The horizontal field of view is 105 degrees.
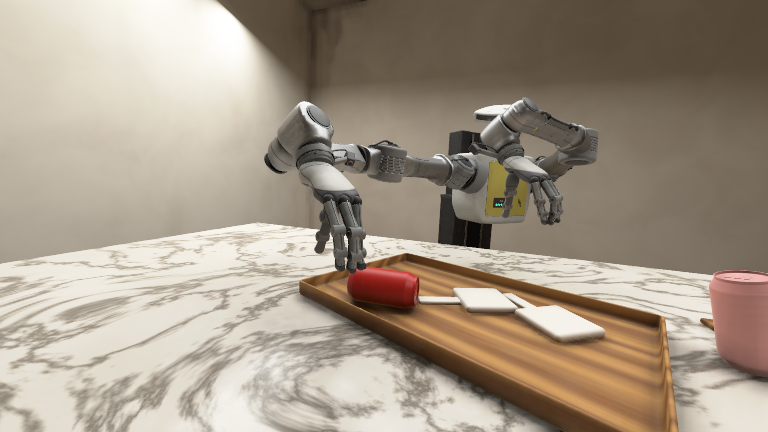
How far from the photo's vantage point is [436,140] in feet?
7.823

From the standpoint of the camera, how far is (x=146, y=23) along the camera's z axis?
146.4 cm

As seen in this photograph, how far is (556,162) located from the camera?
103.5cm

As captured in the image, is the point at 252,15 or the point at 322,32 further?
the point at 322,32

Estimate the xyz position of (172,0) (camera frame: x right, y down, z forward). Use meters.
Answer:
(-1.124, -1.145, 1.567)

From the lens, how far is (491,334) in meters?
0.434

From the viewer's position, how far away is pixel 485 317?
489 millimetres

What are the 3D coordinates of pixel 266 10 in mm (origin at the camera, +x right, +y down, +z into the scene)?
(-866, -1514, 2172)

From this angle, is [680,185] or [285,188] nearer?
[680,185]

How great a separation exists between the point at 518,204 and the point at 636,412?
98.9cm

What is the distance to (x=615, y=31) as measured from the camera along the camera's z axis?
191.1 centimetres

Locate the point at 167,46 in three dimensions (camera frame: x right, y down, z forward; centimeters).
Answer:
(-114.7, -89.8, 156.2)

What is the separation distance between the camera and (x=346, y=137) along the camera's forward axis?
8.745 ft

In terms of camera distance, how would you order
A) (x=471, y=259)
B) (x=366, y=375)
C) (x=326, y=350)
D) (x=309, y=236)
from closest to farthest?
(x=366, y=375), (x=326, y=350), (x=471, y=259), (x=309, y=236)

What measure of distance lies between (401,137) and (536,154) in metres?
1.042

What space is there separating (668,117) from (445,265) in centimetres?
213.0

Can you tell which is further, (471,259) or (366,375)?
(471,259)

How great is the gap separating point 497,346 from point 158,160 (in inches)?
72.74

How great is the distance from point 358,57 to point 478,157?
75.59 inches

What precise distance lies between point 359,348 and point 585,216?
7.298 feet

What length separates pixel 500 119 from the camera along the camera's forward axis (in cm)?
74.4

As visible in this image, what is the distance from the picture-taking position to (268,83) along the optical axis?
7.381 ft

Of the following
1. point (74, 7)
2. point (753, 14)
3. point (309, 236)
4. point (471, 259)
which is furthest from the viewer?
point (753, 14)
